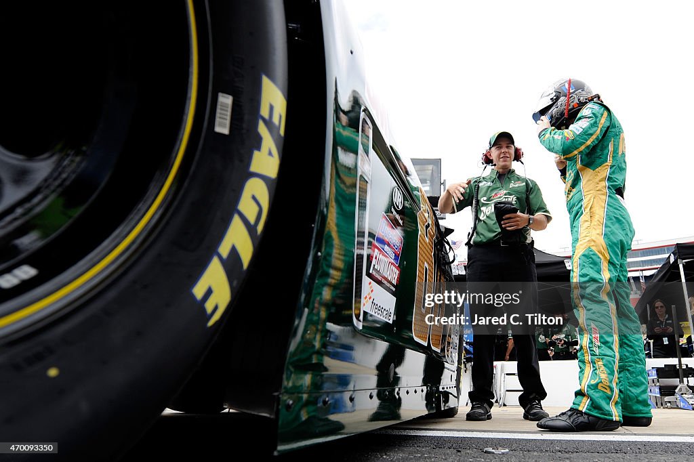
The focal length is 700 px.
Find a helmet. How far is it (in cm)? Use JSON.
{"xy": [564, 101], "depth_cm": 343.4}
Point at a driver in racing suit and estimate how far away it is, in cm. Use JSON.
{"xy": [598, 259], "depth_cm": 303.7}
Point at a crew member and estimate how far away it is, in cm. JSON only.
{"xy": [501, 265], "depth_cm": 390.1}
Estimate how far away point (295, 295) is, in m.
1.682
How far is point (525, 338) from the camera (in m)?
3.919
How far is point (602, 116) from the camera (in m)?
3.185
